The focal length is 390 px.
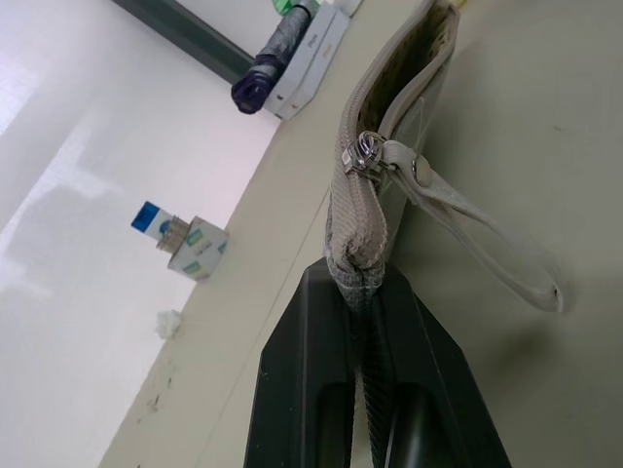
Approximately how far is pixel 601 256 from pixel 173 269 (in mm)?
555

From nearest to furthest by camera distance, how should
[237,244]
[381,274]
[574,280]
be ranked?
[381,274] < [574,280] < [237,244]

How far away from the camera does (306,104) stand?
58.0 cm

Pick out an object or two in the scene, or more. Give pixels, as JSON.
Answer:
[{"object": "loose strap", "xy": [486, 234]}]

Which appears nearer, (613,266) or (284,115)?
(613,266)

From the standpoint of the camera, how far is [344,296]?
0.242 ft

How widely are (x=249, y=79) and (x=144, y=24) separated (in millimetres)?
533

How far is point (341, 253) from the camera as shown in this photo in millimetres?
72

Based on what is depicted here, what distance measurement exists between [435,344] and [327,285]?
0.072 ft

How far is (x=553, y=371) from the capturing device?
0.302 ft

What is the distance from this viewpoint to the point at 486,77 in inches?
7.37

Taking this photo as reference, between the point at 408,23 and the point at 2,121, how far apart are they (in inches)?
37.08

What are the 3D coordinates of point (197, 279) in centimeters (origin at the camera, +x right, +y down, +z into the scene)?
(-17.4, 6.6, 58.2)

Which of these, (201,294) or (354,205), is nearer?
(354,205)

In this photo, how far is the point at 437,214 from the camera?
0.321ft

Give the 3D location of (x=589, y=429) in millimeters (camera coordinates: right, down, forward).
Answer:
(59, 41, 81)

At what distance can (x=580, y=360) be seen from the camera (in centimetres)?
8.9

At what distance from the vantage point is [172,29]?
0.881 metres
